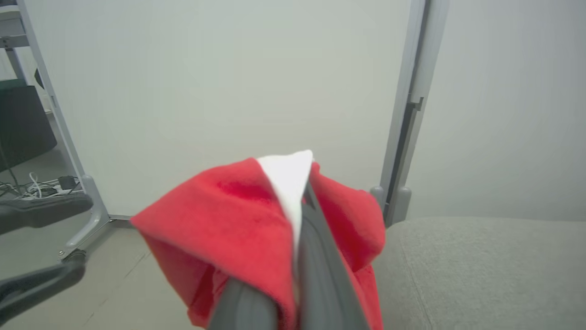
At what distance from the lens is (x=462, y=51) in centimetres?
50.2

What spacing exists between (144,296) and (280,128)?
608 mm

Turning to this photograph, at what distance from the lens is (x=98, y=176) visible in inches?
29.17

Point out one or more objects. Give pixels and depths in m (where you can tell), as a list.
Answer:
- sofa (480, 265): 0.280 m
- garment (219, 220)

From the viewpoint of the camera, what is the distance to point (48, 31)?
1.797 feet

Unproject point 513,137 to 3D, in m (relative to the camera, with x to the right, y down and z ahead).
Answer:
(0.580, -0.072, 0.575)

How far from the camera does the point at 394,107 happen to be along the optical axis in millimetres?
575

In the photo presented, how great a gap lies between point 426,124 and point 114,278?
100.3 centimetres

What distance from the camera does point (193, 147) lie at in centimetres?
66.6

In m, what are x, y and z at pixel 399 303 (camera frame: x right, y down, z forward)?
(0.136, 0.177, 0.285)

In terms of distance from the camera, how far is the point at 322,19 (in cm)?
50.1

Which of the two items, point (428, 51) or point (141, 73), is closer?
point (428, 51)

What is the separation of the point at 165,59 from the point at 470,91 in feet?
2.51

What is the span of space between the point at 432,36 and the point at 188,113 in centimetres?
63.7

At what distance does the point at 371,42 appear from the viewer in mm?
513

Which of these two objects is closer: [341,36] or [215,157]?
[341,36]

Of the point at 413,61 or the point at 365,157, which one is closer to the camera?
the point at 413,61

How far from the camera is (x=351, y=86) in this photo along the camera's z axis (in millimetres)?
559
